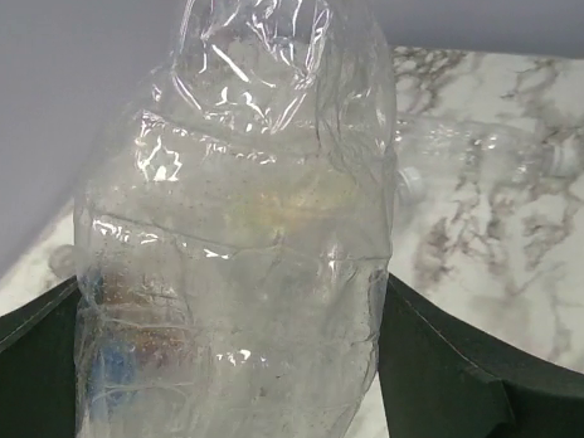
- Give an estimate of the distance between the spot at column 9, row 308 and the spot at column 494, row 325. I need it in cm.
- A string stretched from the spot at column 9, row 308 to the spot at column 494, row 325 would measure 56.8cm.
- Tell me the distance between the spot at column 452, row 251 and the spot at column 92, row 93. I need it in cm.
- As the crow flies, the spot at column 452, row 251 to the spot at column 92, row 93 is 55.2cm.
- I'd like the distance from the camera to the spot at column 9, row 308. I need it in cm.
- The image puts the spot at column 9, row 308 at a depth of 60.8cm.
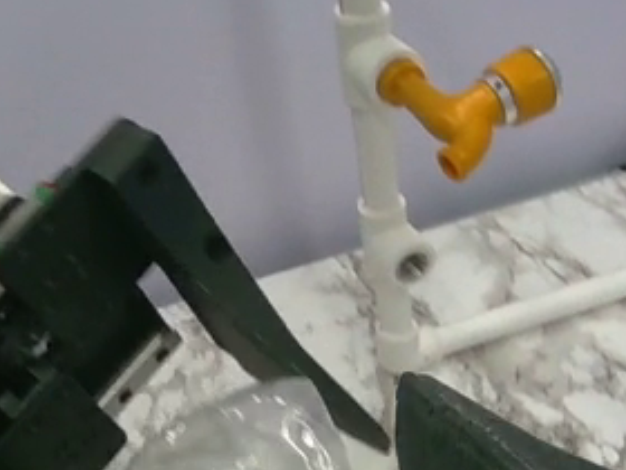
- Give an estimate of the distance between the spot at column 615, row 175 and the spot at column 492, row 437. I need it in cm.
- A string stretched from the spot at column 615, row 175 to the spot at column 492, row 437 would measure 87.2cm.
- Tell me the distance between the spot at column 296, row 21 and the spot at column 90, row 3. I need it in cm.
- As the crow flies, the spot at column 296, row 21 to the spot at column 90, row 3 is 17.9cm.
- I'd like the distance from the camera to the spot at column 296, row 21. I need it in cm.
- The image puts the spot at column 296, row 21 at a depth of 77.5cm.
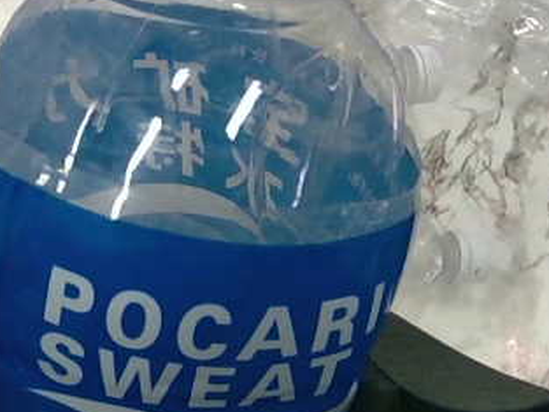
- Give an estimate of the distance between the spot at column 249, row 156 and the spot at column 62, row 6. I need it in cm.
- A string stretched from the spot at column 249, row 156 to the spot at column 62, row 6 would measure 2.6cm.
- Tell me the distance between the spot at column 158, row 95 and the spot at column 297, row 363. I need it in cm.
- As the crow flies, the spot at column 158, row 95 to the spot at column 297, row 363 is 3.0cm.
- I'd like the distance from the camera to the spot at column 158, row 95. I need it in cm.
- The image puts the spot at column 158, row 95 at a depth of 6.3cm.
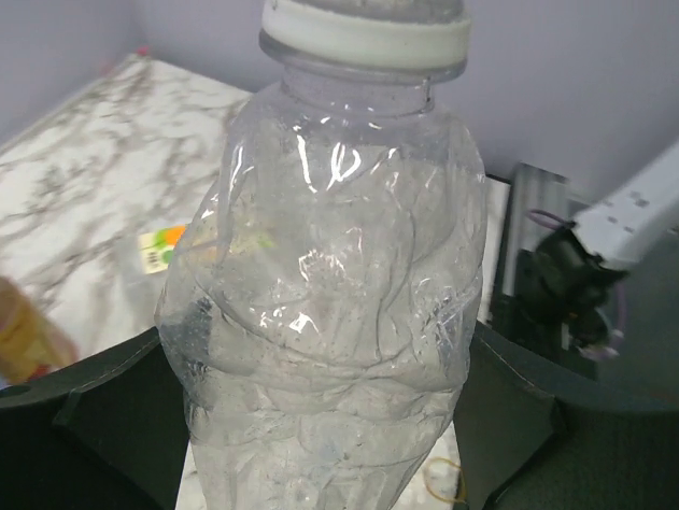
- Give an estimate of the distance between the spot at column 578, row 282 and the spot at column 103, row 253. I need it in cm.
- A string stretched from the spot at column 578, row 282 to the spot at column 103, row 253 would measure 55.4cm.
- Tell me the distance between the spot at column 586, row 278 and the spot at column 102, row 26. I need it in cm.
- As the crow flies, the spot at column 586, row 278 to the spot at column 102, row 26 is 82.6cm.
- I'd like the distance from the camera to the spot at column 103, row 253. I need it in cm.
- The image puts the spot at column 103, row 253 at a depth of 52.4cm.
